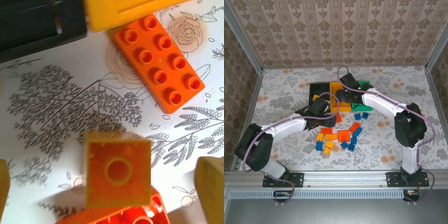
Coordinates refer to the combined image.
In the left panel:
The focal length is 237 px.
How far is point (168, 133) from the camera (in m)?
0.16
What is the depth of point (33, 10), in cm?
11.3
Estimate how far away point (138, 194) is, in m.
0.11
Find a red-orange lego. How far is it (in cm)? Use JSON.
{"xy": [113, 217], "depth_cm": 13.5}
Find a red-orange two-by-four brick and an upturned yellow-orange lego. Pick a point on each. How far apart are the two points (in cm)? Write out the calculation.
Red-orange two-by-four brick: pixel (159, 64), depth ≈ 15.4 cm
Upturned yellow-orange lego: pixel (116, 170), depth ≈ 11.7 cm
Gap across the image ≈ 6.3 cm
Depth gap = 15.4 − 11.7 = 3.7 cm
Distance = √(gap across the image² + depth gap²) = √(6.3² + 3.7²) = 7.3 cm
